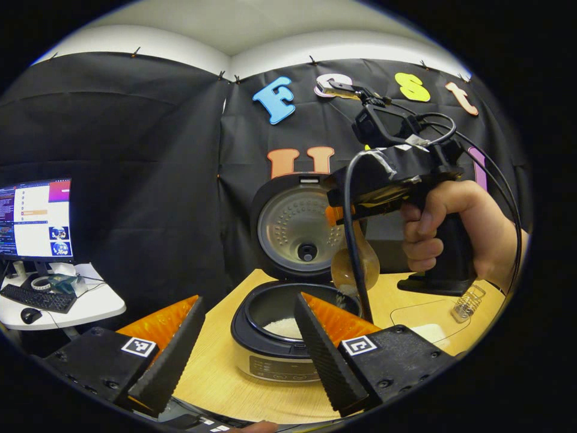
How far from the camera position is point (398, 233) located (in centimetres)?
67.5

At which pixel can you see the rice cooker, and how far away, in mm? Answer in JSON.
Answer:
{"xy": [285, 340], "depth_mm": 185}

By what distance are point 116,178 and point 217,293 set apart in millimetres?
817

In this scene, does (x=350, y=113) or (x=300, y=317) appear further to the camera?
(x=350, y=113)

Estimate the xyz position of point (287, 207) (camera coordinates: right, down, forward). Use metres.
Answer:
(-0.001, -0.018, 0.326)

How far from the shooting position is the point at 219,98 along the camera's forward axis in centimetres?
86.7

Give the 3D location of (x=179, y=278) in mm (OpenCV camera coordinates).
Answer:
(-495, 335, 740)

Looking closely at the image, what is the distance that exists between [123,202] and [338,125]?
978 mm

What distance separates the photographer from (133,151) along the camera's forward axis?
544 mm

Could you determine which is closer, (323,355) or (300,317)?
(323,355)

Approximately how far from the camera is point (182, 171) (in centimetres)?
74.4

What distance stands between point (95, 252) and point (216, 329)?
0.61 meters

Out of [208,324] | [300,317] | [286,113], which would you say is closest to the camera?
[300,317]

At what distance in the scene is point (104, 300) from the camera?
26.5 centimetres

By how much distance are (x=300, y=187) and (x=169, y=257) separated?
722mm

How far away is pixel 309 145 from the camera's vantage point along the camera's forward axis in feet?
2.59

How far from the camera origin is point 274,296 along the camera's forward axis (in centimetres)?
32.7

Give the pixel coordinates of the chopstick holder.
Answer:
(467, 304)

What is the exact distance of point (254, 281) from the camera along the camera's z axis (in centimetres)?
66.6
